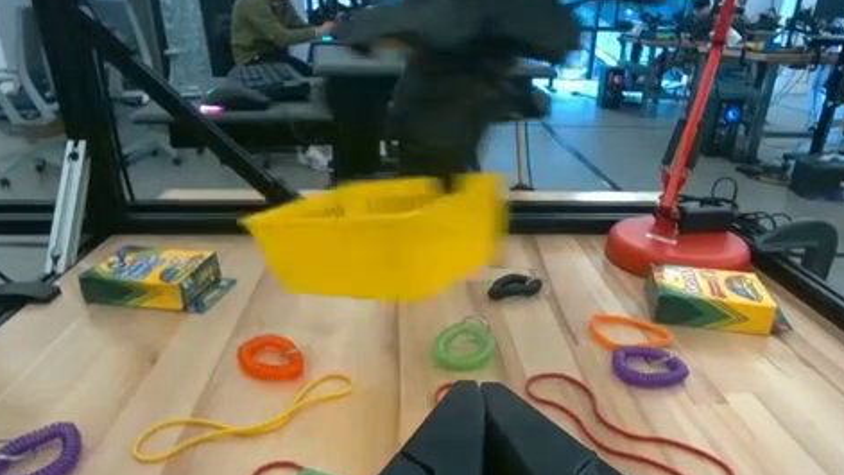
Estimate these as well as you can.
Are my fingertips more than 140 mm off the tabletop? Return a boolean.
true
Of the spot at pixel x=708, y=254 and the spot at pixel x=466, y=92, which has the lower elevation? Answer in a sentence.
The spot at pixel x=708, y=254 is lower.
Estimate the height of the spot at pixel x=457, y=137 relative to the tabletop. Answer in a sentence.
It's 164 mm up.
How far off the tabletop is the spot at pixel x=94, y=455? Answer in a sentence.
Its height is 0 mm.
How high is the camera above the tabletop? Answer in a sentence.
The camera is at 251 mm.
